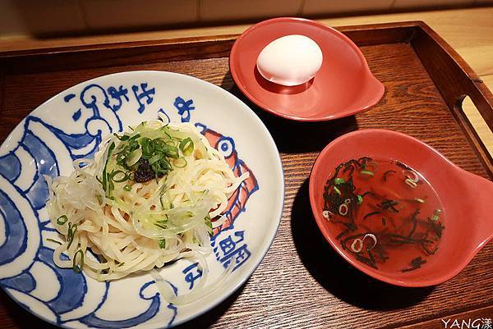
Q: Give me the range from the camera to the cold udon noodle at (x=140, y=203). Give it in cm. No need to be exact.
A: 44 cm
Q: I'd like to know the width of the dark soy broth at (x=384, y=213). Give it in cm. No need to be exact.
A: 10 cm
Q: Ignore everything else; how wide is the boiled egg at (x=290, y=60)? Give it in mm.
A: 43 mm
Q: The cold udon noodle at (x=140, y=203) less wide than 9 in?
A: yes
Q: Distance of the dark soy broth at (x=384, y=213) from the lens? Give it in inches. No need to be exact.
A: 19 in
